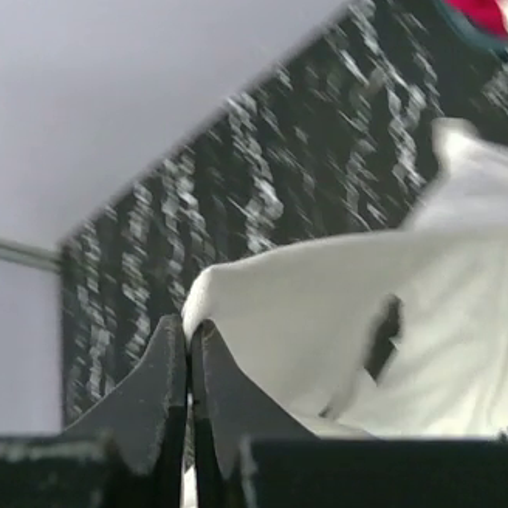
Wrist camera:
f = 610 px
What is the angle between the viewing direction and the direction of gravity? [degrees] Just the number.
46
